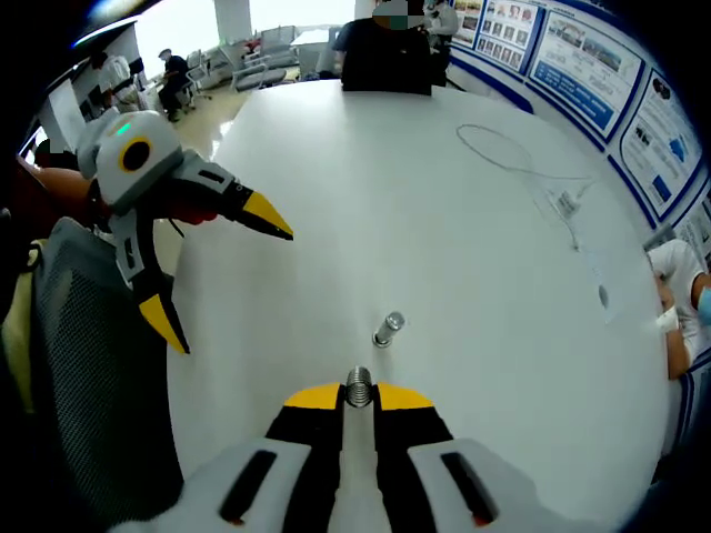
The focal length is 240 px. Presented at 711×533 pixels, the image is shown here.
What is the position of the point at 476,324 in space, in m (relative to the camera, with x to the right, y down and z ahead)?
(0.111, 0.049, 0.201)

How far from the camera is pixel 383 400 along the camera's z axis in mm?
88

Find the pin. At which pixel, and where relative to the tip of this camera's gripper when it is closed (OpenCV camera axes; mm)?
(389, 329), offset (15, -27, 18)

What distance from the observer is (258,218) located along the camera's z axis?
15.9 cm

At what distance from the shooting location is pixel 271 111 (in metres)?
0.372

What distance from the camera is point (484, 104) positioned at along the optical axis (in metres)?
0.482

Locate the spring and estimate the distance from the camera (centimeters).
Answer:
(358,390), 11.8 centimeters

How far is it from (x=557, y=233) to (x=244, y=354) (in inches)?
17.27

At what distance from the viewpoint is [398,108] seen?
391mm

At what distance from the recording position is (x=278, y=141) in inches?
12.41

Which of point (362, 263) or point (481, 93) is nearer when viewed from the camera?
point (362, 263)

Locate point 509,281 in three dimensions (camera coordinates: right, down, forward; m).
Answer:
(0.167, 0.009, 0.224)

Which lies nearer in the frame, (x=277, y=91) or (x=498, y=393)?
(x=498, y=393)

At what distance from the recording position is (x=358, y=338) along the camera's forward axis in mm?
192

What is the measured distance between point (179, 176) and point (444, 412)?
0.294 metres

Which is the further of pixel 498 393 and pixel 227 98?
pixel 227 98

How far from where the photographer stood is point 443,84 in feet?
5.308

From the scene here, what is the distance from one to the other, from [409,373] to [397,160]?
0.271 meters

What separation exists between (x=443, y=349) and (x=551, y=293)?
0.173 meters
